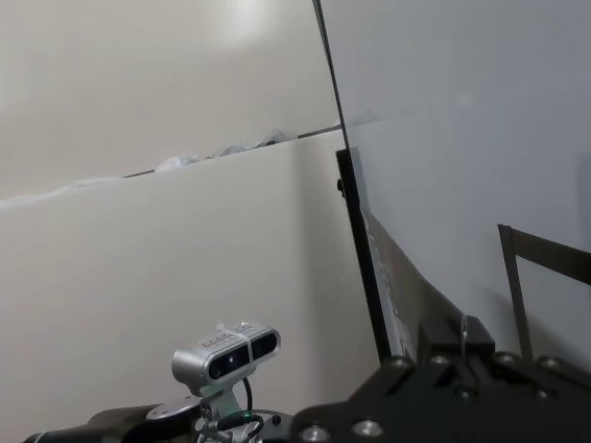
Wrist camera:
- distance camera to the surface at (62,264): 44 inches
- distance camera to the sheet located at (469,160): 16 inches
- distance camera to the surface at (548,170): 12 inches
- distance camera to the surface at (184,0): 46 inches
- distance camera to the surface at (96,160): 47 inches
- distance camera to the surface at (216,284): 43 inches
